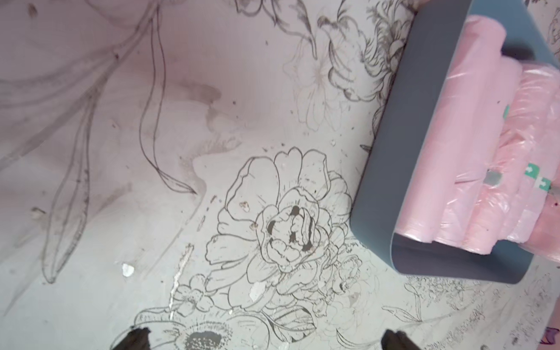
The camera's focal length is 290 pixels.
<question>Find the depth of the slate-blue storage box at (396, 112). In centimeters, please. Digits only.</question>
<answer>19.8</answer>
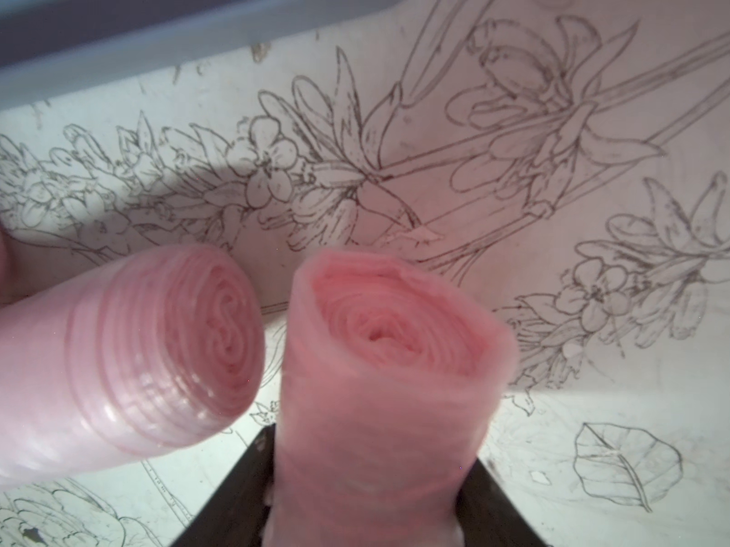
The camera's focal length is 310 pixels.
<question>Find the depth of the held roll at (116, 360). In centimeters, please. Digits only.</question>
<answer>6.2</answer>
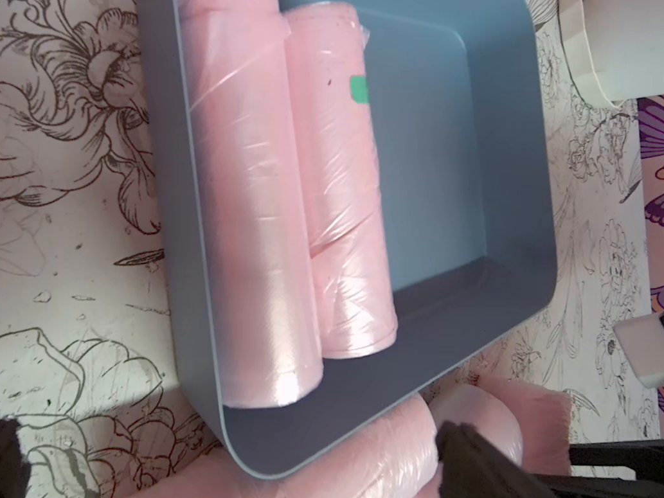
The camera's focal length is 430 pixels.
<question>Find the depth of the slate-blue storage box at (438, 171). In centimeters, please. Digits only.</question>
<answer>29.7</answer>
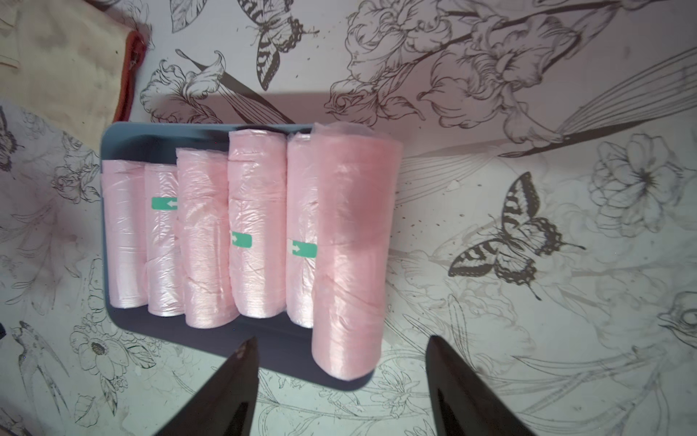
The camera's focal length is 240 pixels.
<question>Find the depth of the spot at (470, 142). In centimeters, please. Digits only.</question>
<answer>18.9</answer>
